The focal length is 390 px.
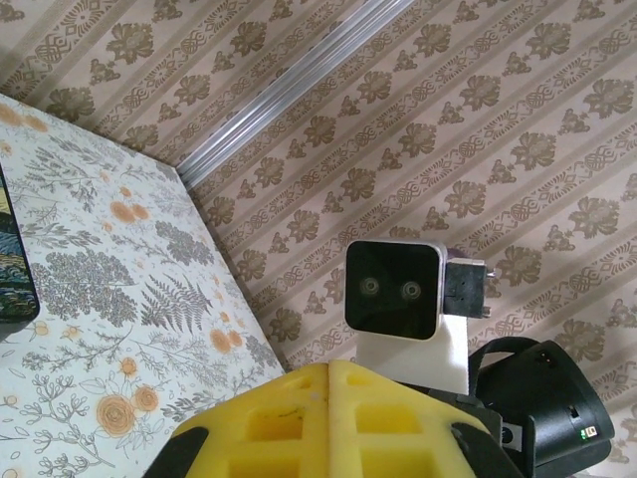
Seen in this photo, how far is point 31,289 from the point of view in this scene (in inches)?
10.71

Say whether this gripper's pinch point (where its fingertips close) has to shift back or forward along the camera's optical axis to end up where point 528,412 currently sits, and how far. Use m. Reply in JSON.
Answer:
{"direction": "forward", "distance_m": 0.106}

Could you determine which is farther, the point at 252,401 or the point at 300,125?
the point at 300,125

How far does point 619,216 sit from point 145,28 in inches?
30.36

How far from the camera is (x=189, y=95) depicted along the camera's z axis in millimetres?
703

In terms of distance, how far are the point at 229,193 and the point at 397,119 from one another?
381 millimetres

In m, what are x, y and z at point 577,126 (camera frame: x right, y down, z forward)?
(0.421, -0.185, 0.632)

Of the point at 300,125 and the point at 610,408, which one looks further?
the point at 300,125

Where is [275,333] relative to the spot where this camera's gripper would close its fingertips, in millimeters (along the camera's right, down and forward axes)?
(-93, 148, 664)

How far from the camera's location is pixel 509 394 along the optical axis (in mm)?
209

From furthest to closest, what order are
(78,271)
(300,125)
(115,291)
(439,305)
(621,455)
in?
(300,125), (621,455), (115,291), (78,271), (439,305)

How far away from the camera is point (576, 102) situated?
636 mm

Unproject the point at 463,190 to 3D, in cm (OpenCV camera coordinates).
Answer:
(24.7, -8.5, 67.6)

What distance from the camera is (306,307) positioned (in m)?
0.743

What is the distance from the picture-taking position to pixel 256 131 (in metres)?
0.828

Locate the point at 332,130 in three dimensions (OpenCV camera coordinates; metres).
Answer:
(0.022, -0.216, 0.773)

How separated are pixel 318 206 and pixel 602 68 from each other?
53.3cm

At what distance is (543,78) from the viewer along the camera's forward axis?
65.6 cm

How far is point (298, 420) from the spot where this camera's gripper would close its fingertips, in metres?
0.024

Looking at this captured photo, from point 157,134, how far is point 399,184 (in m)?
0.469

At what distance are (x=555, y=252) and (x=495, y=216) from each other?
10.8 centimetres

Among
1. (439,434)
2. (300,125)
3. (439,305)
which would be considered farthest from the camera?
(300,125)

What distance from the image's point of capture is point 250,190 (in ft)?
2.689

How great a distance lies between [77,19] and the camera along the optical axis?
50.1cm

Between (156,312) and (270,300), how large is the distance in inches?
11.54

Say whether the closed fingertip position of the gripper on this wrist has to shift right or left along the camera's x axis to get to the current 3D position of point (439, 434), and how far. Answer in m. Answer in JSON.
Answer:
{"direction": "right", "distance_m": 0.017}

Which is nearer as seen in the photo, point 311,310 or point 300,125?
point 311,310
